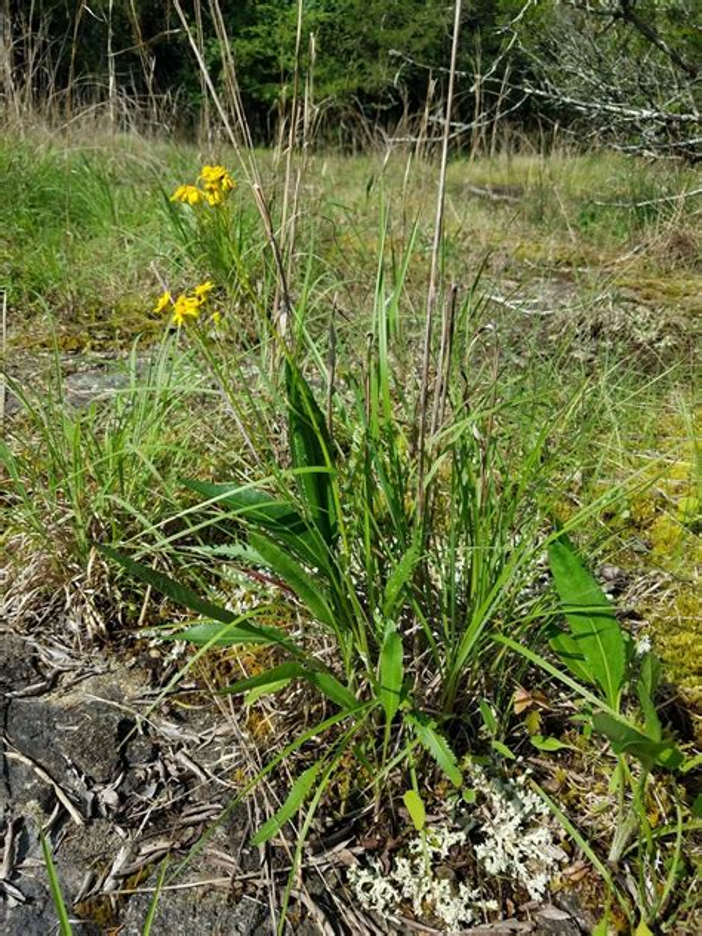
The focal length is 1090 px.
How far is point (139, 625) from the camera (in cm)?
65.4
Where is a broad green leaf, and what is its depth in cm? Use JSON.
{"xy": [311, 452], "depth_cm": 55.7}
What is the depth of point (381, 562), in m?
0.572
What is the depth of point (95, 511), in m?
0.667
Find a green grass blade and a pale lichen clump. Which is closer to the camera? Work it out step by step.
Green grass blade: pixel (55, 887), depth ≈ 42.9 cm
Pale lichen clump: pixel (493, 850), depth ≈ 53.0 cm
Comparison: 42.9 < 53.0
Closer: green grass blade
